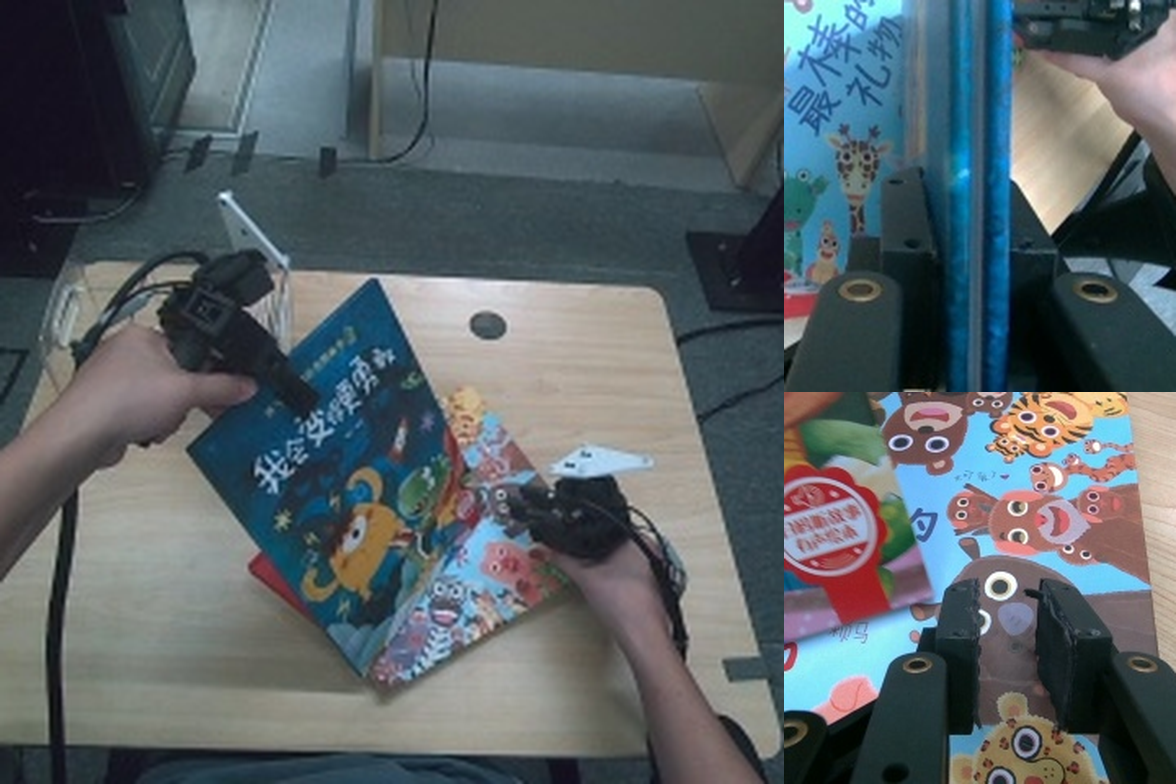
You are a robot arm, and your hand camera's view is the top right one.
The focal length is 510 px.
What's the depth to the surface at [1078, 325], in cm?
7.1 centimeters.
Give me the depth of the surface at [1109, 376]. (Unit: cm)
6.1 centimeters.
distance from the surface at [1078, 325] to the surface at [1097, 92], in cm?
47.5 centimeters.
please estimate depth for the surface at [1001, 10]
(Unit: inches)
2.9 inches.
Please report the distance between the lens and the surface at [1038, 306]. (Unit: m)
0.083 meters.
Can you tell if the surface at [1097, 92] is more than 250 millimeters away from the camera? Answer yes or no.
Yes.
